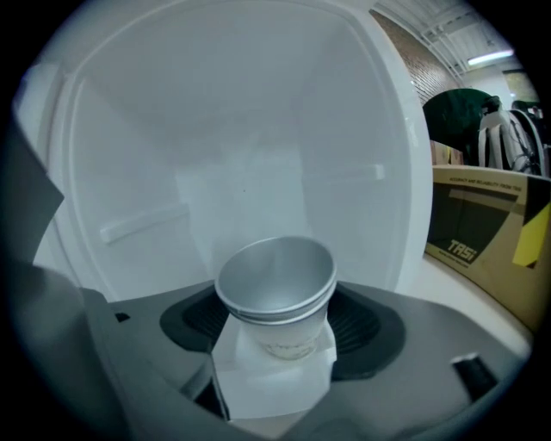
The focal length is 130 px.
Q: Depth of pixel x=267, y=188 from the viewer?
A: Roughly 8.2 inches from the viewpoint.
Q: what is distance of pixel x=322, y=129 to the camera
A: It's roughly 7.6 inches from the lens.
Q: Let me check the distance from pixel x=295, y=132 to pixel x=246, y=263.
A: About 8.4 inches apart.
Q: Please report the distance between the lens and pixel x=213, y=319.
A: 2.4 inches, roughly.
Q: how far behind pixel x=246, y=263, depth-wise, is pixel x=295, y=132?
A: 4.1 inches.
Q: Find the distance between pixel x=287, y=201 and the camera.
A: Maybe 8.4 inches.
